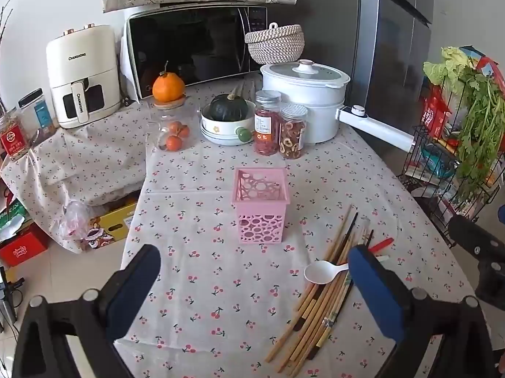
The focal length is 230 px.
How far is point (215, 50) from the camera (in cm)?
60.1
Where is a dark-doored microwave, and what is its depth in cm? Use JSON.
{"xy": [199, 39], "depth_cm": 54.9}
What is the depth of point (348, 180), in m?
0.471
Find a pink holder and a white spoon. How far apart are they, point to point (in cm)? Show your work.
Pink holder: at (264, 219), depth ≈ 31.8 cm
White spoon: at (321, 272), depth ≈ 29.4 cm
Offset across the image ≈ 11.2 cm
Depth offset = 31.8 - 29.4 = 2.4 cm
Distance = √(offset across the image² + depth offset²) = √(11.2² + 2.4²) = 11.5 cm
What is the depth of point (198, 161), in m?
0.519
